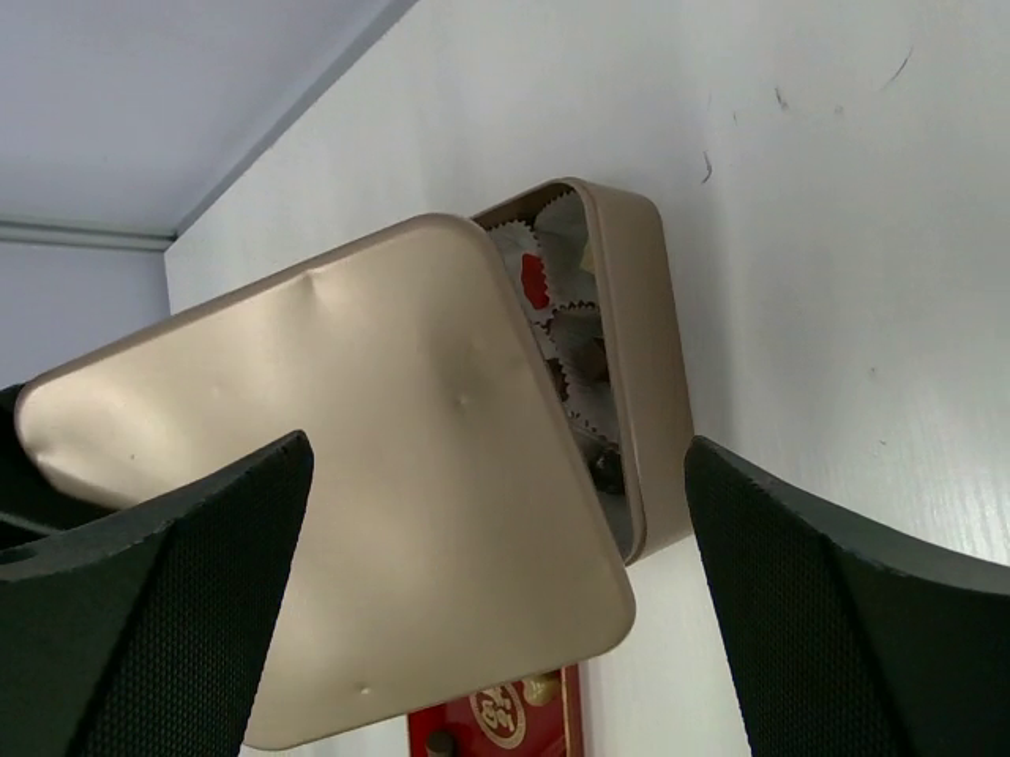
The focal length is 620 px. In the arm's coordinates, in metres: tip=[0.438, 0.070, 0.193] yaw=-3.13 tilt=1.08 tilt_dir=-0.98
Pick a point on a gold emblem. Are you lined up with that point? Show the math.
Gold emblem: pixel (499, 713)
Spot straight below the gripper: (785, 408)
Gap right in the picture ≈ -0.188 m
Gap up in the picture ≈ -0.226 m
Picture right, in the arm's axes = (cos(yaw), sin(yaw)) = (cos(-3.13), sin(-3.13)) = (-1.000, -0.012)
Picture up, in the arm's axes = (-sin(yaw), cos(yaw)) = (0.012, -1.000)
Move = gap right × picture right + gap up × picture up = -0.188 × (-1.000, -0.012) + (-0.226) × (0.012, -1.000) = (0.185, 0.228) m
Goal = tip + move = (0.438, 0.070) + (0.185, 0.228) = (0.623, 0.298) m
Distance to move = √(0.185² + 0.228²) = 0.294 m
Lined up (within 0.02 m)? 0.294 ≥ 0.02, so no
